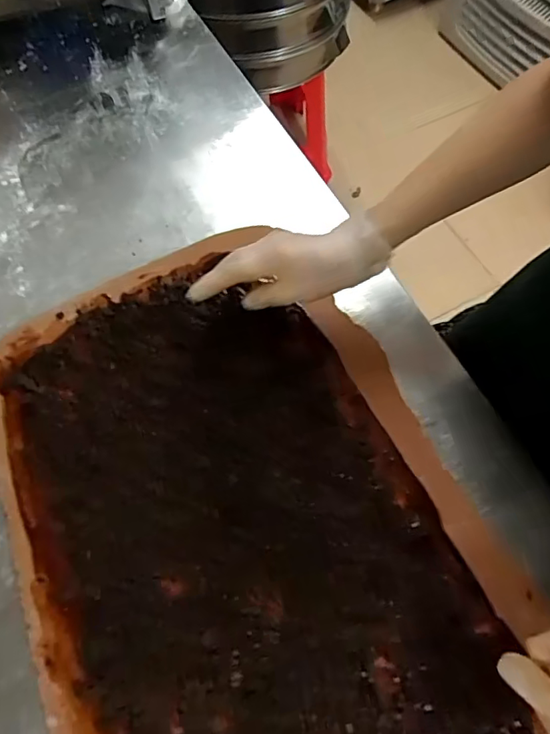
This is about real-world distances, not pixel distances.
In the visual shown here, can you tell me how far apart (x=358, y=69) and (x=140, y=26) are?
1161mm

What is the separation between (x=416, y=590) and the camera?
1.639 feet

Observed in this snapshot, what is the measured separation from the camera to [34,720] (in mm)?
472

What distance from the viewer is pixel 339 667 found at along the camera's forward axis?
19.00 inches

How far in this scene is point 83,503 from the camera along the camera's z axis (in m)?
0.503

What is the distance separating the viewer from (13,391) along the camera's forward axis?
52.9 cm

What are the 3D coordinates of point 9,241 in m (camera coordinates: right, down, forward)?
(-0.322, -0.159, 0.598)

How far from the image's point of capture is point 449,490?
52.7 cm

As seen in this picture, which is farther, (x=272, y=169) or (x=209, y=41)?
(x=209, y=41)

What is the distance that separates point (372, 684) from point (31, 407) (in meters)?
0.372

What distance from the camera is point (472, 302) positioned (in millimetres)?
1447

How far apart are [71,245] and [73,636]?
38.4cm

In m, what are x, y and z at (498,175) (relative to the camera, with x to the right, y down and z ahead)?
(0.197, -0.175, 0.441)

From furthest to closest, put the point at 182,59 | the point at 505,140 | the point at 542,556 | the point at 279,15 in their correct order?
the point at 279,15
the point at 182,59
the point at 542,556
the point at 505,140

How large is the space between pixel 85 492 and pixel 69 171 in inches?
15.65

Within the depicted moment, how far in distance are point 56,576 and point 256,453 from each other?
7.67 inches

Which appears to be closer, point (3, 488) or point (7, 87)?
point (3, 488)

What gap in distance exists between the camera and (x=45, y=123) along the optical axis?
65.0cm

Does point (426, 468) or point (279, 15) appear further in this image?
point (279, 15)

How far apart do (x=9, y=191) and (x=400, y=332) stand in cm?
50.8

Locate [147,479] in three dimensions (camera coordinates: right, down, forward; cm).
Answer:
(-11.7, 8.9, 51.2)

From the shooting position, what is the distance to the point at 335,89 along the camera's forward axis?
1.610 metres

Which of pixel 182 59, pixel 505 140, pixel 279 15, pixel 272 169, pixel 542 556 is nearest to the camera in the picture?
pixel 505 140
